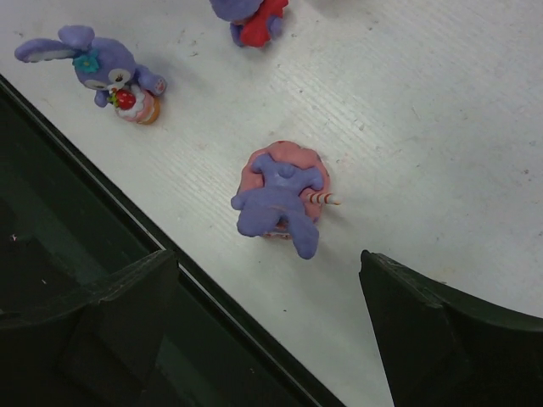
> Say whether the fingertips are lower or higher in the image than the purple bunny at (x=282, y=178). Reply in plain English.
The fingertips are lower in the image.
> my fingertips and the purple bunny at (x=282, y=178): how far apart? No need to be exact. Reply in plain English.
Distance from the fingertips to the purple bunny at (x=282, y=178): 6 centimetres.
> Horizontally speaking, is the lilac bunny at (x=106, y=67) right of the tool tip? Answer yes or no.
no
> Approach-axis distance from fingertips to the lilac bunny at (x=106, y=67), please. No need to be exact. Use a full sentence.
Depth-wise, along the approach, the lilac bunny at (x=106, y=67) lies in front of the fingers by 11 centimetres.
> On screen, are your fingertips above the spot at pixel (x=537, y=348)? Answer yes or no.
Yes.
